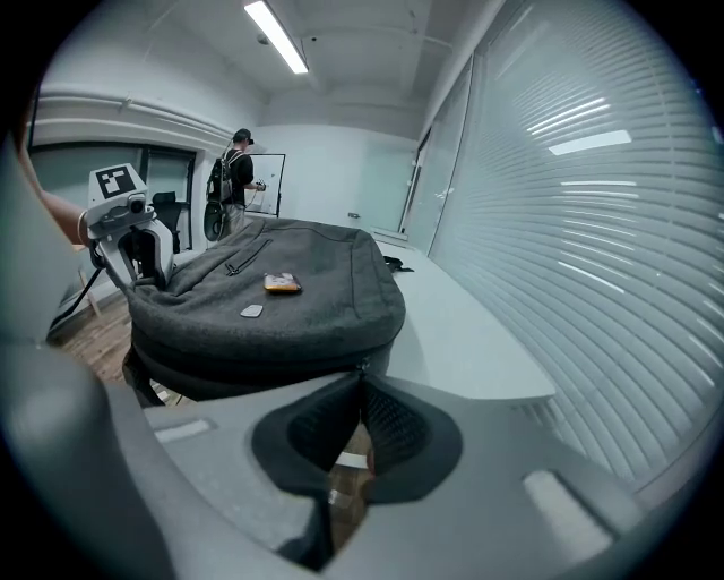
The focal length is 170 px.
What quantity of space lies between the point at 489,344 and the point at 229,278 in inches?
16.50

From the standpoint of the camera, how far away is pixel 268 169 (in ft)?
6.675

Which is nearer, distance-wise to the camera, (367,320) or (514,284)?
(367,320)

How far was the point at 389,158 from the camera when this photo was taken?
7.944ft

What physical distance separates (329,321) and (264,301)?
0.271ft

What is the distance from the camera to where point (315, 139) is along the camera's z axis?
94.02 inches

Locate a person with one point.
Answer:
(238, 169)

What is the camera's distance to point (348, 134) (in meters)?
2.321

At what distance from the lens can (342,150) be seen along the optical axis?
2.437 meters

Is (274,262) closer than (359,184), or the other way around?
(274,262)

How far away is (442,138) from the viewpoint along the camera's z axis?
1.060m

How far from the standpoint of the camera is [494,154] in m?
0.431

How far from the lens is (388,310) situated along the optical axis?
0.152 m

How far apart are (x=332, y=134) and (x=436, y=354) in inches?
140.88

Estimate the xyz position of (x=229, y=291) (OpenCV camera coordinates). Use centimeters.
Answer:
(-16.0, 0.2, 17.1)

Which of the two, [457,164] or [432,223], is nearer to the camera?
[457,164]

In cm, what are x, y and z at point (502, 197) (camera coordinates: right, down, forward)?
(43.0, -28.5, 40.3)

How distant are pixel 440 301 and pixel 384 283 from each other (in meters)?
0.200
